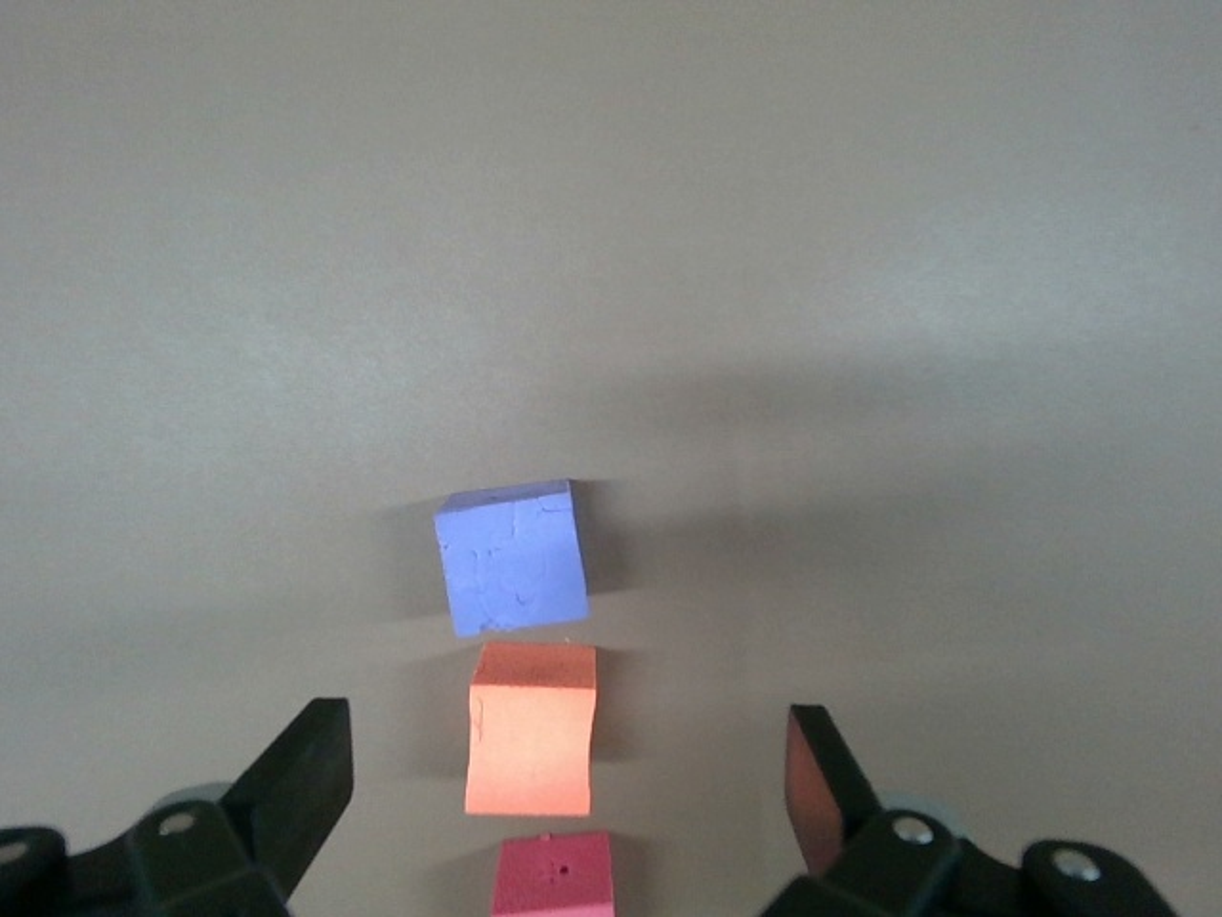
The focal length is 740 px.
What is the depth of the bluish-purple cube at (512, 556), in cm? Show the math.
Actual span: about 6.1 cm
Opposite edges: (443, 567), (579, 547)
Apparent span = sqrt((579 - 443)^2 + (567 - 547)^2) = 137 px
Distance from the camera = focal length * actual span / apparent span = 740 * 6.1 / 137 = 32.9 cm
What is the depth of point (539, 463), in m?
0.389
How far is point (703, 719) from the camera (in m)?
0.410
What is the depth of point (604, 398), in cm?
38.7
